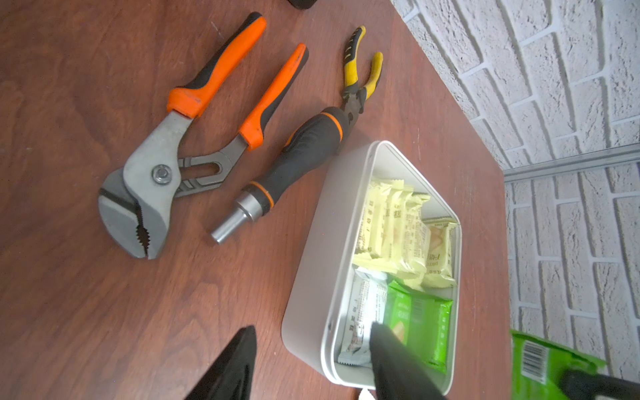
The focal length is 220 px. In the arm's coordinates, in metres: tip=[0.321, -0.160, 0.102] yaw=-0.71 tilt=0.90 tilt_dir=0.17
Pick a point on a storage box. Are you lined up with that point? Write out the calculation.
Storage box: pixel (314, 320)
Going straight down, the gripper lands at: (240, 295)
Gap right in the picture: about 0.039 m
Gap up in the picture: about -0.014 m
Picture right, in the arm's axes = (cos(yaw), sin(yaw)) = (cos(-0.71), sin(-0.71)) = (0.758, -0.652)
Picture up, in the arm's axes = (-sin(yaw), cos(yaw)) = (0.652, 0.758)
Move = gap right * picture right + gap up * picture up = 0.039 * (0.758, -0.652) + (-0.014) * (0.652, 0.758) = (0.020, -0.036) m
New position = tip + move = (0.321, -0.160) + (0.020, -0.036) = (0.341, -0.196) m
Length of the move = sqrt(0.020^2 + (-0.036)^2) = 0.041 m
Lined up (within 0.02 m)? 0.041 >= 0.02, so no
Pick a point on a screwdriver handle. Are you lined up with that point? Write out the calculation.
Screwdriver handle: pixel (312, 145)
Going straight down, the gripper lands at: (240, 295)
Gap right in the picture: about 0.040 m
Gap up in the picture: about 0.108 m
Picture right, in the arm's axes = (cos(yaw), sin(yaw)) = (cos(-0.71), sin(-0.71)) = (0.758, -0.652)
Picture up, in the arm's axes = (-sin(yaw), cos(yaw)) = (0.652, 0.758)
Move = gap right * picture right + gap up * picture up = 0.040 * (0.758, -0.652) + 0.108 * (0.652, 0.758) = (0.101, 0.056) m
New position = tip + move = (0.321, -0.160) + (0.101, 0.056) = (0.422, -0.104) m
Length of the move = sqrt(0.101^2 + 0.056^2) = 0.115 m
Lined up (within 0.02 m)? 0.115 >= 0.02, so no
